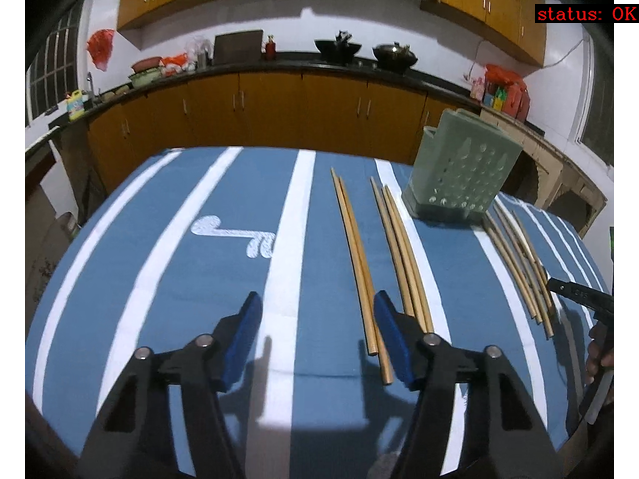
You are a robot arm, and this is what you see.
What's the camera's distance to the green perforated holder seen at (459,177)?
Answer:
22.5 centimetres.
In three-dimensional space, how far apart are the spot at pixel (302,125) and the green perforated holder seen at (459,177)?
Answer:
126.2 centimetres.
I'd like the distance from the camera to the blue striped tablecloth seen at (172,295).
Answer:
16.3 centimetres.
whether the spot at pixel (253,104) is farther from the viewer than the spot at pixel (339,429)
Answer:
Yes.
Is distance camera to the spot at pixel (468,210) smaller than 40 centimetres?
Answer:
Yes.
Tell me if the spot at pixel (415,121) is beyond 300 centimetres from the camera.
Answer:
No.
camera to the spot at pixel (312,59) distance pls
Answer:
133.9 centimetres.
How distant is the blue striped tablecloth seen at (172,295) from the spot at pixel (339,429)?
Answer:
16.9 centimetres.
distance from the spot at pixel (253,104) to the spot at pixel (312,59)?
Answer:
68.4 centimetres.
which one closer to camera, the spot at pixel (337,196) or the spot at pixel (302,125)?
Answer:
The spot at pixel (337,196).
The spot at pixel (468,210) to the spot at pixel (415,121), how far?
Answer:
123.8 centimetres.
